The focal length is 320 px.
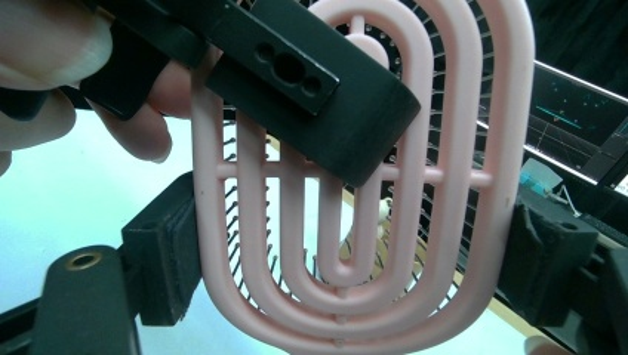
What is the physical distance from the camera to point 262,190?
72mm

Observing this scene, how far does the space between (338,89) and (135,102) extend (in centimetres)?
7.0

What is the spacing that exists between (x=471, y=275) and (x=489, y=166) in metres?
0.03

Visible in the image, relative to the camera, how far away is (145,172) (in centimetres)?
34.8

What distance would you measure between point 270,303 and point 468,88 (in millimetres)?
66

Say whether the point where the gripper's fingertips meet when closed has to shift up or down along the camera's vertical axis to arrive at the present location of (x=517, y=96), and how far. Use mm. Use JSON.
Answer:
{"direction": "up", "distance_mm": 24}

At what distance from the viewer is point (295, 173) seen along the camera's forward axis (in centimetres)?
7.2

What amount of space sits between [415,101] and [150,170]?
0.35 meters

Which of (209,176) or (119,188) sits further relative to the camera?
(119,188)

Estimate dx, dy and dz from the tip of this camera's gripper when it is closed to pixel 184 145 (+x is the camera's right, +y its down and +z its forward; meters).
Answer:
(-0.186, -0.050, 0.331)

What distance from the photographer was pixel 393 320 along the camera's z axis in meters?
0.07

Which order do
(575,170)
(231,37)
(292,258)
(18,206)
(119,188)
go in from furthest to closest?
(575,170) > (119,188) > (18,206) > (292,258) > (231,37)

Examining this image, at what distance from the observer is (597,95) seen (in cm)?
128.2

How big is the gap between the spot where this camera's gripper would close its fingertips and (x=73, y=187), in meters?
0.28

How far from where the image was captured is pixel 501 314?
46.0cm

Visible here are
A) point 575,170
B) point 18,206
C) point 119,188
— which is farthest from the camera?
point 575,170

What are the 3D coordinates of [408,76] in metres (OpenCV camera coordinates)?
(0.021, -0.023, 0.072)

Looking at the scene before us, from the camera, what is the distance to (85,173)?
304mm

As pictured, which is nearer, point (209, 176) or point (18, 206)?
point (209, 176)

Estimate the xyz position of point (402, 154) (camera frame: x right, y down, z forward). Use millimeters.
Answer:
(20, -5, 71)

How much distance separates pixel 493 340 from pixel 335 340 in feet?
1.22

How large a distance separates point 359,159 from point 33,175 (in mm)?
321

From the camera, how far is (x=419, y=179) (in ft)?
0.23

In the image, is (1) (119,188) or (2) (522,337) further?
(2) (522,337)

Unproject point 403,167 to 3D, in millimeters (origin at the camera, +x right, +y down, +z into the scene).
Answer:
(20, -2, 71)

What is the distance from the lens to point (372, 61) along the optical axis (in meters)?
0.06

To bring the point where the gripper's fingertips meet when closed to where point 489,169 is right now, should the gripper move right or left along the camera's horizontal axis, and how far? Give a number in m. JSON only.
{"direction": "right", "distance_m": 0.030}
